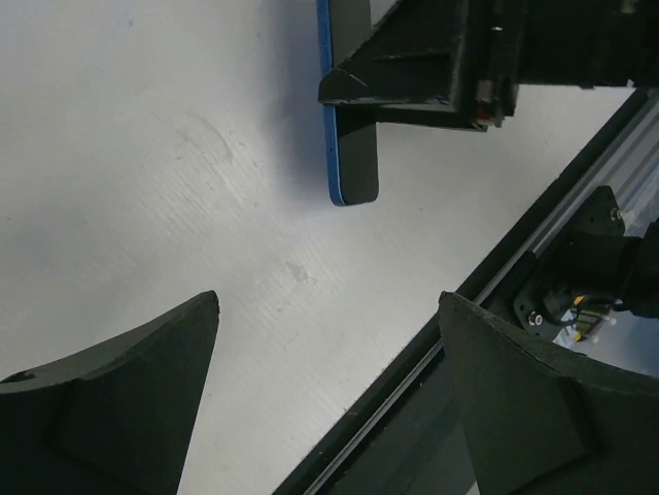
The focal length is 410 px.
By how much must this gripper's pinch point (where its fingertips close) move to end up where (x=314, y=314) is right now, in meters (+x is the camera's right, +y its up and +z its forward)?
(-0.011, -0.027, 0.150)

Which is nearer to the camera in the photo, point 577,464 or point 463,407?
point 577,464

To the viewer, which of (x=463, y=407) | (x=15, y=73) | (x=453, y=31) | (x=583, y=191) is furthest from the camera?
(x=583, y=191)

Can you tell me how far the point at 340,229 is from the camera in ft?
1.00

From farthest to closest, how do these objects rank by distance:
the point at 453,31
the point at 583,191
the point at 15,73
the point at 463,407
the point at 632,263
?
1. the point at 583,191
2. the point at 632,263
3. the point at 15,73
4. the point at 453,31
5. the point at 463,407

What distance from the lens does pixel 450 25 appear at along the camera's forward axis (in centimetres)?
19.0

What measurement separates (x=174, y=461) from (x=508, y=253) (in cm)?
36.5

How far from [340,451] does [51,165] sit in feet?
0.92

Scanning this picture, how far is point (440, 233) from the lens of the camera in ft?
1.15

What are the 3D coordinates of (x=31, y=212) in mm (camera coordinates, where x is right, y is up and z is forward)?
(-162, 22, 215)

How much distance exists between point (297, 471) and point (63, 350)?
185 millimetres

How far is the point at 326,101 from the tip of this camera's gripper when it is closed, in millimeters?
128

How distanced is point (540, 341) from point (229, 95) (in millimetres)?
234

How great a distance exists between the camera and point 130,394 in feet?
0.28

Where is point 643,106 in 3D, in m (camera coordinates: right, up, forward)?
(0.388, 0.184, 0.499)

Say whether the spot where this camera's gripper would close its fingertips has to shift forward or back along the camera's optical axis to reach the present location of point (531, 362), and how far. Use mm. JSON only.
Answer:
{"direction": "back", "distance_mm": 67}

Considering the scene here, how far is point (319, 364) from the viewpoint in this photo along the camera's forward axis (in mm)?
305

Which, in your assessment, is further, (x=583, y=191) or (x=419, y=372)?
(x=583, y=191)

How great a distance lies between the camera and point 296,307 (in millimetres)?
292

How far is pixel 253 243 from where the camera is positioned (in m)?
0.27

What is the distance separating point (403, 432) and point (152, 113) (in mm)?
308

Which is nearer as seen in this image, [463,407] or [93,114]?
[463,407]

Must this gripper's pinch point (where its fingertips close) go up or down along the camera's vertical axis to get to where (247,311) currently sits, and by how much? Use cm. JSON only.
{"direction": "down", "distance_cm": 2.2}

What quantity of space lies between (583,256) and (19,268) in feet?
1.48

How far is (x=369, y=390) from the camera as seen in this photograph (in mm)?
330

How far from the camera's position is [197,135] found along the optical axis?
0.25 m

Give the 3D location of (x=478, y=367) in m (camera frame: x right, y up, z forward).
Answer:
(0.039, -0.031, 0.108)
